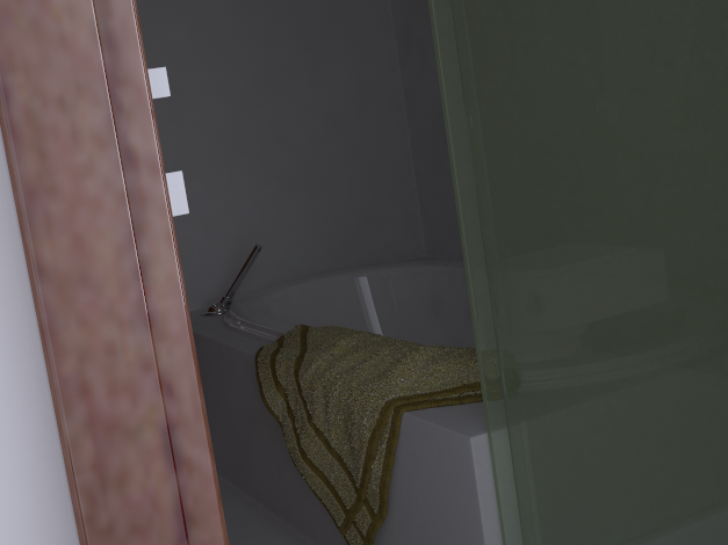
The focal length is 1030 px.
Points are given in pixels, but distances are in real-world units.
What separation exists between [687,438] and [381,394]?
75 cm

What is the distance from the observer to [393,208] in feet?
12.3

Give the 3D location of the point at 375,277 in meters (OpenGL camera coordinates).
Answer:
(0.04, -0.02, -3.51)

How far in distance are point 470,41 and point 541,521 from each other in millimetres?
817

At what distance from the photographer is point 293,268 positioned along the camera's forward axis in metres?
3.59

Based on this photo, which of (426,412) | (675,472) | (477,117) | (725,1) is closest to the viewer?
(725,1)

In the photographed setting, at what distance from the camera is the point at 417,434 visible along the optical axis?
199 centimetres

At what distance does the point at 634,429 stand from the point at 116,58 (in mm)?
1175

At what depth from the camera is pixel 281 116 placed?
3.52 meters

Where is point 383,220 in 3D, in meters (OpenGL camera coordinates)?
(0.07, 0.19, -3.75)

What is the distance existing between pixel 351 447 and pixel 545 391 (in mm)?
615

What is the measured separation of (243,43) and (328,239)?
744mm

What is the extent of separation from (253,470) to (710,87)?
1.89 m

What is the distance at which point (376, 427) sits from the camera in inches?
81.2

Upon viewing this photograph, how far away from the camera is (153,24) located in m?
3.28

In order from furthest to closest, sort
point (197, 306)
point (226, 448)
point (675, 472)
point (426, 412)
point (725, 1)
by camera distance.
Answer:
point (197, 306)
point (226, 448)
point (426, 412)
point (675, 472)
point (725, 1)

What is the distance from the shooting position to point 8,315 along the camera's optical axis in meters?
0.57

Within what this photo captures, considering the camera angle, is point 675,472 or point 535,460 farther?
point 535,460

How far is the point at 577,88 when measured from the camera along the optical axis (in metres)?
1.49

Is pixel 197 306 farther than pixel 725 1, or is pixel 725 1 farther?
pixel 197 306

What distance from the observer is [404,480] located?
2.07 metres

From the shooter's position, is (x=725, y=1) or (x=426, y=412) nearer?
(x=725, y=1)

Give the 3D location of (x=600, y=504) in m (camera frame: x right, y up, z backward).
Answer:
(0.37, -0.36, -1.64)
